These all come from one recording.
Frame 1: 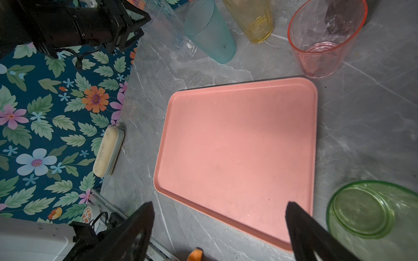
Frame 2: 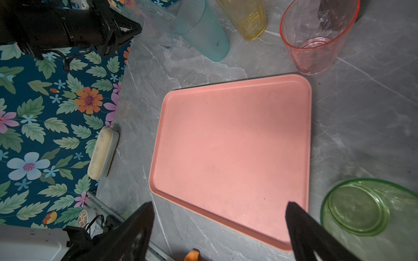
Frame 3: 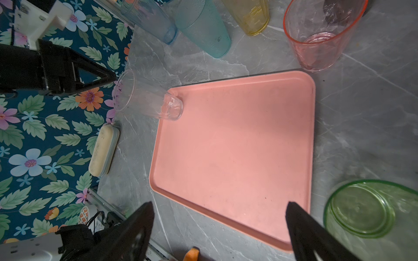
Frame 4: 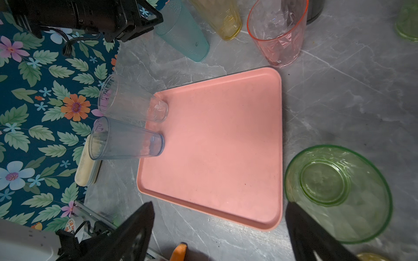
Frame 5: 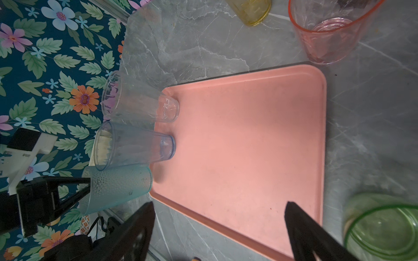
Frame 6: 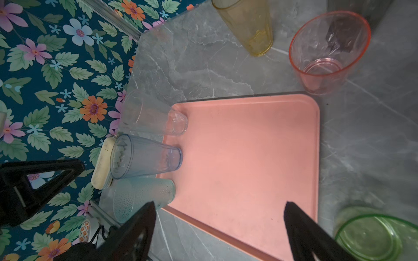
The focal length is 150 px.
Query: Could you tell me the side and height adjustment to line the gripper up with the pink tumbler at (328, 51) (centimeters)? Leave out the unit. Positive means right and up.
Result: (+19.4, +8.4)
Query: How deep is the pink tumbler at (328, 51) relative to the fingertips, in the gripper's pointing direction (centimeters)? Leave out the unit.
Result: 22.1
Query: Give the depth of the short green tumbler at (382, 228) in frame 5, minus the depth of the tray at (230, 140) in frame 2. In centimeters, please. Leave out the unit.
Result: -14.9
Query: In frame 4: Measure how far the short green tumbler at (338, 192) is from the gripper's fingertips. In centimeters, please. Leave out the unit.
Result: 20.6
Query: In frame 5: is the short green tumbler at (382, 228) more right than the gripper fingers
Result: Yes
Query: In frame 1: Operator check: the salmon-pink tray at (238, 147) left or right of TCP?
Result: right
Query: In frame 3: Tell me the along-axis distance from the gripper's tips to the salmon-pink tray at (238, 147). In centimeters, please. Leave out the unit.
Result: 18.6
